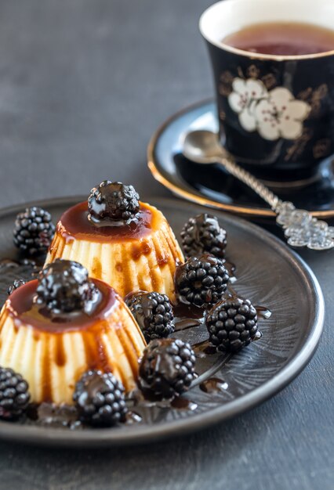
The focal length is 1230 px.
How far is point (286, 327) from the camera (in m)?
0.545
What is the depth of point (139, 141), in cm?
74.8
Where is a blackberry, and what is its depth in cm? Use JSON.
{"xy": [65, 288], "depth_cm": 50.6}
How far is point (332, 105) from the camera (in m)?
0.651
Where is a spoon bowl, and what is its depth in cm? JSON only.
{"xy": [202, 147], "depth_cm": 70.6}
